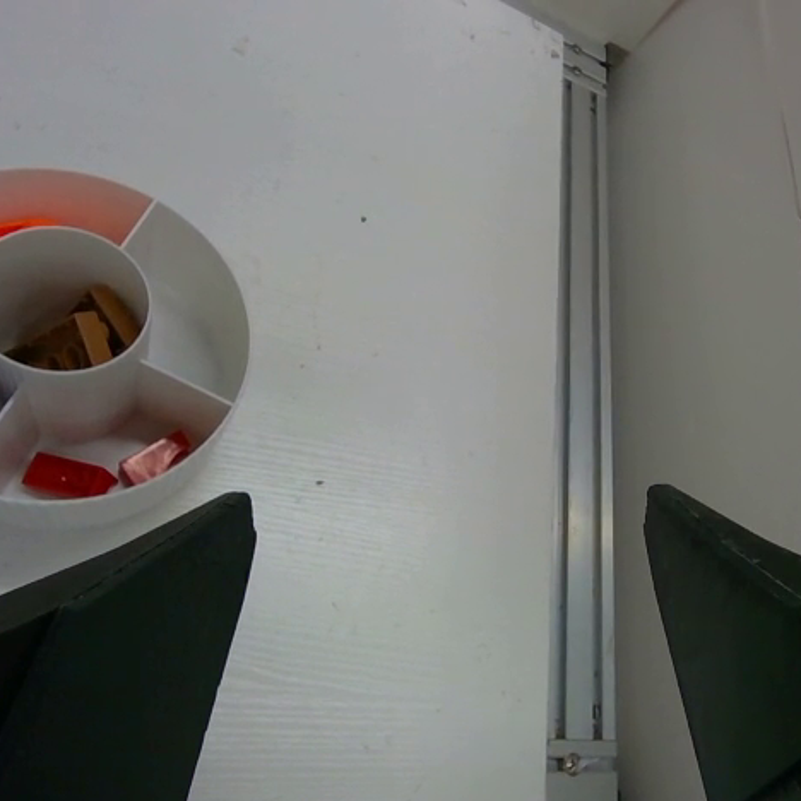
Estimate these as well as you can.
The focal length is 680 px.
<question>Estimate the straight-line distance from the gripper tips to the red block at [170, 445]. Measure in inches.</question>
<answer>8.9</answer>
